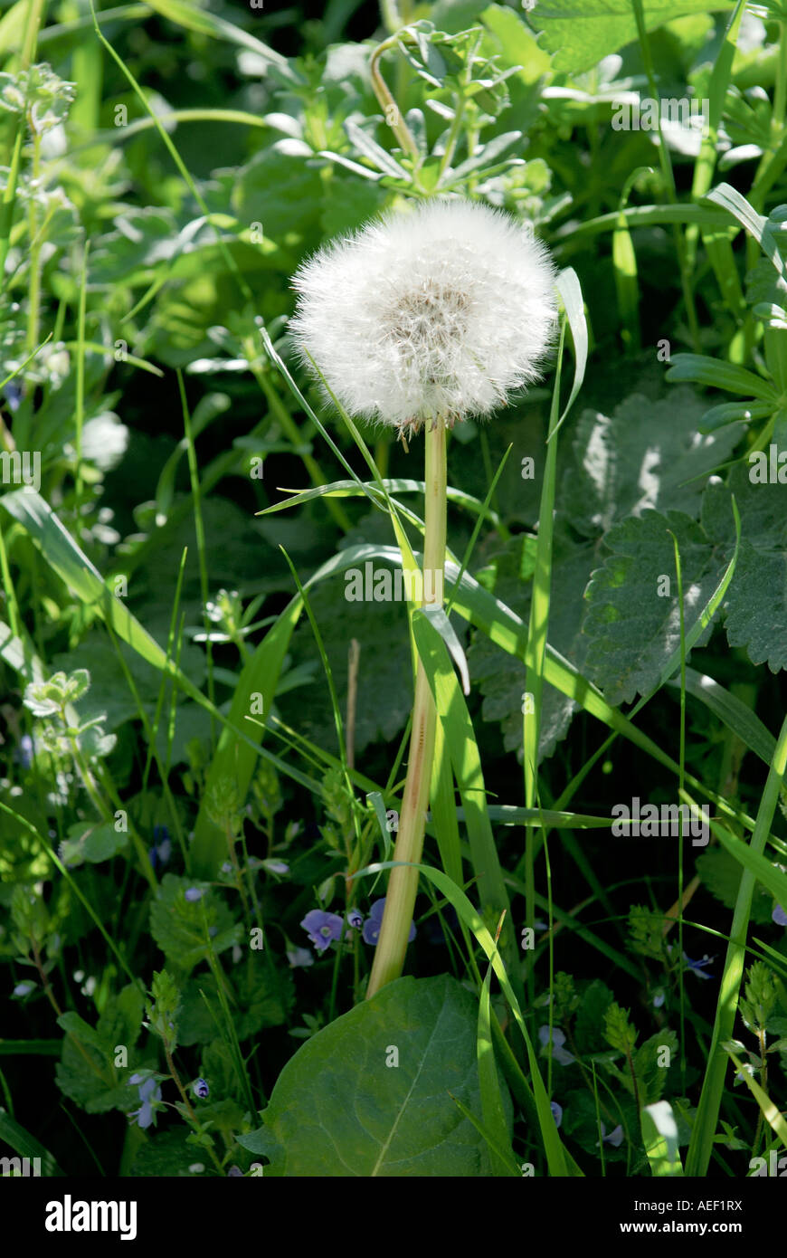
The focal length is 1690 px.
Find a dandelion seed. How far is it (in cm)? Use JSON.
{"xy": [428, 313], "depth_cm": 30.7}
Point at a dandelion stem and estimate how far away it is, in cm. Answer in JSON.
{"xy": [416, 741], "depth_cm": 32.4}
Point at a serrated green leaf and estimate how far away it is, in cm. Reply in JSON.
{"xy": [644, 602], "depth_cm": 36.3}
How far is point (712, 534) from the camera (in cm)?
37.6
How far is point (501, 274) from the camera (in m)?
0.312
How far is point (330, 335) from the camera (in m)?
0.316
